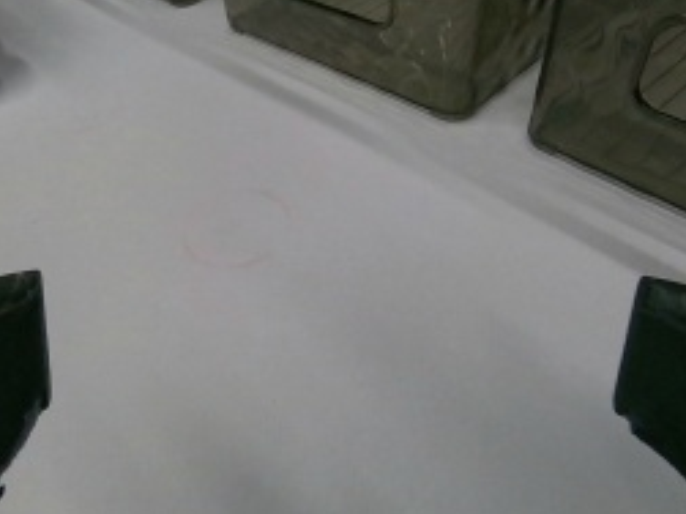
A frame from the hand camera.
Input: In terms of distance from the camera, does pixel 526,34 exceed pixel 266,482? Answer in JSON.
Output: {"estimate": true}
Input: How much distance separates the camera from pixel 285,441 (cm)? Answer in JSON.
Output: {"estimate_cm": 15.8}
Input: Between pixel 531,154 and pixel 501,438, what's the distance (cm)? Answer in JSON.
Output: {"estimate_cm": 11.4}
Input: How far off is pixel 556,31 from whoever took this picture (cm)? Answer in JSON.
Output: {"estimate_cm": 19.9}
Input: Distance to pixel 53,113 exceeds distance to pixel 501,438 by how much (cm)? Answer in JSON.
Output: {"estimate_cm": 11.3}
Input: Distance of pixel 531,154 from the lens (cm)? Answer in JSON.
Output: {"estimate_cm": 22.9}
